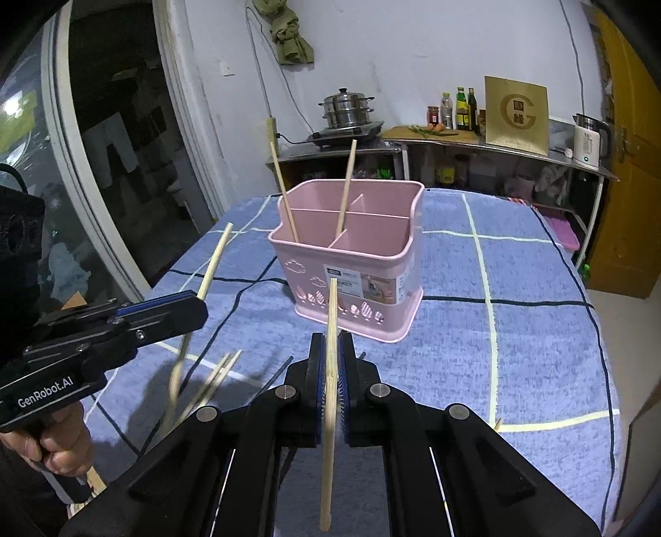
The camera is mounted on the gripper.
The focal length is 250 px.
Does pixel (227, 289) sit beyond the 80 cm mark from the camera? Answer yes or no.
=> No.
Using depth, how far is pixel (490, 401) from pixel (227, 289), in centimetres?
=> 38.3 cm.
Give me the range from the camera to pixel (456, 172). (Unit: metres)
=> 1.214 m.
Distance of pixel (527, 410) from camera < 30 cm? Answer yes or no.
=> Yes.
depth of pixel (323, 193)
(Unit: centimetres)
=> 29.9 cm.
